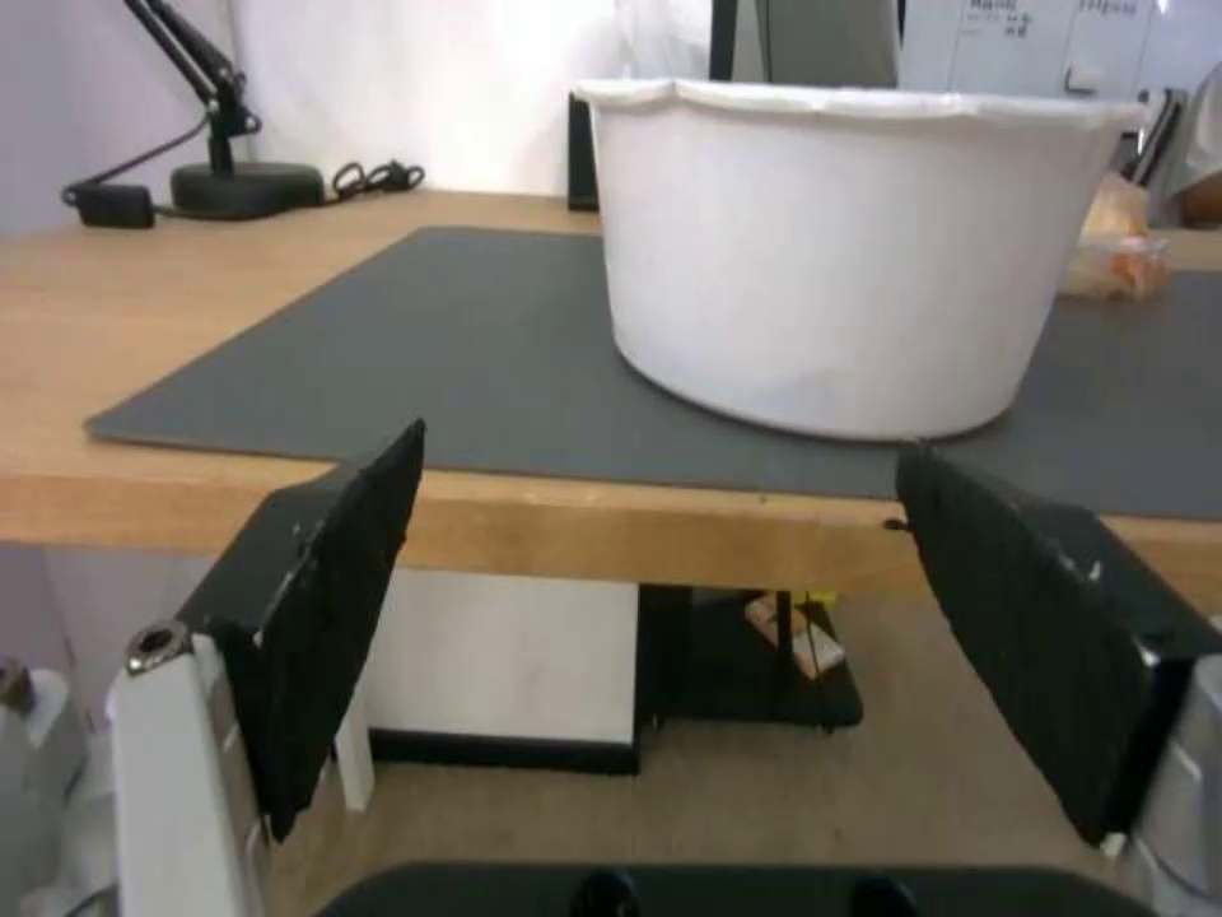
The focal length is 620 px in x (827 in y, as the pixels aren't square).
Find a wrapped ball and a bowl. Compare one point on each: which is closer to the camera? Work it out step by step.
Wrapped ball: pixel (1116, 242), depth ≈ 41.8 cm
Bowl: pixel (840, 256), depth ≈ 20.6 cm
Depths: 20.6 < 41.8
Closer to the camera: bowl
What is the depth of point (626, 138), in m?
0.23
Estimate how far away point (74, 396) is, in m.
0.26
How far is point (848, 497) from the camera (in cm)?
21.3
